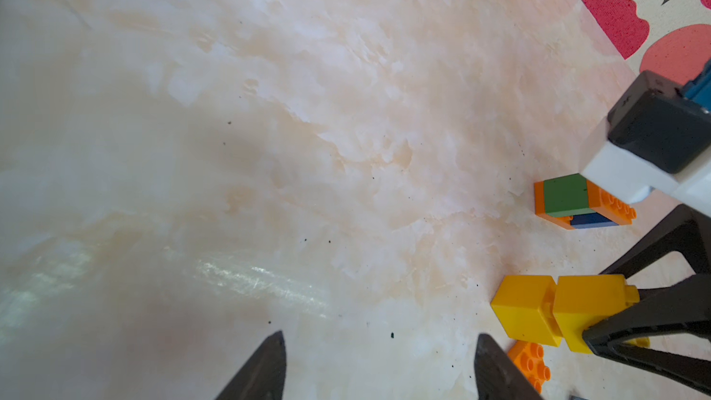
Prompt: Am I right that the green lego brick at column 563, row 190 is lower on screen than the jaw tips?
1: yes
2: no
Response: 2

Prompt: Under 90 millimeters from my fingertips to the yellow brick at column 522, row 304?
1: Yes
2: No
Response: 2

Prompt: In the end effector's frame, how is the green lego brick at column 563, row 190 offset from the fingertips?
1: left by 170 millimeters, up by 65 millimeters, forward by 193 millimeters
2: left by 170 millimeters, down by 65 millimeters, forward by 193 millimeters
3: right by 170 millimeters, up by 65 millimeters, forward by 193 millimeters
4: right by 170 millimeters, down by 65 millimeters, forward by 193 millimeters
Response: 4

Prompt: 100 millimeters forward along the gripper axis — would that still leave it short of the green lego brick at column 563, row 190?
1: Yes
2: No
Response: 1

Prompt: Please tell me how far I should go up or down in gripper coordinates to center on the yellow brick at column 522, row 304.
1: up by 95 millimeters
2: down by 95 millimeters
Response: 2

